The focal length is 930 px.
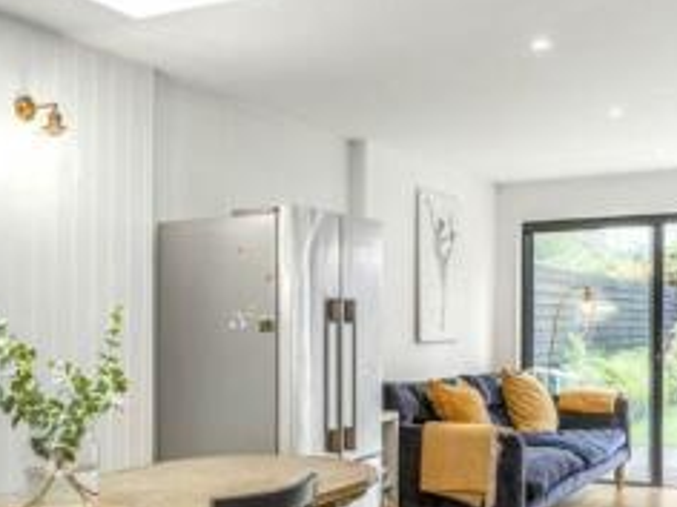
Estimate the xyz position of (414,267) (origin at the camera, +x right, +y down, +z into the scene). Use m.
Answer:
(0.51, 0.11, 6.37)

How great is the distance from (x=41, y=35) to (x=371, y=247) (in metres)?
1.75

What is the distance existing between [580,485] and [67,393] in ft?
14.6

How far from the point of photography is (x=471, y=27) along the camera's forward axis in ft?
12.1

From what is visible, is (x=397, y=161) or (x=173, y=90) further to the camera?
(x=397, y=161)

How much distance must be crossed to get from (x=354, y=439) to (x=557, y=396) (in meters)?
3.29

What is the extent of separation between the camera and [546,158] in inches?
262

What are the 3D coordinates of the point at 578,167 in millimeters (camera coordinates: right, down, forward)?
(1778, -623, 7034)

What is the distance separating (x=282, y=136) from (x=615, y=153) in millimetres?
2468

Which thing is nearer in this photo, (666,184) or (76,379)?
(76,379)

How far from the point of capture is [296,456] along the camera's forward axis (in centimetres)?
352

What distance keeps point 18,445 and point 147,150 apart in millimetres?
1428

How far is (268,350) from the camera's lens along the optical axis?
3.80 metres

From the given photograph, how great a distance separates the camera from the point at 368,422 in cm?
435

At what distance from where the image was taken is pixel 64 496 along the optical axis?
2441 millimetres

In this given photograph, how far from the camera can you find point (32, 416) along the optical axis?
2.16m

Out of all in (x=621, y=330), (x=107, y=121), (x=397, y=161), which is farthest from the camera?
(x=621, y=330)

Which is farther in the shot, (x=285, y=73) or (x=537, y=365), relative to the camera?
(x=537, y=365)

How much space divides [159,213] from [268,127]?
111cm

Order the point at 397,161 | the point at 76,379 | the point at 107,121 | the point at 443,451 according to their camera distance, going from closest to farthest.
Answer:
1. the point at 76,379
2. the point at 107,121
3. the point at 443,451
4. the point at 397,161

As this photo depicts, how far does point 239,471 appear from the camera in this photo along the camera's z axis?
3065mm

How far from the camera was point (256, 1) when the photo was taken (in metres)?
3.34

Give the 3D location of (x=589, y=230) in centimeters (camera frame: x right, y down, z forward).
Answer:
(202, -17, 759)
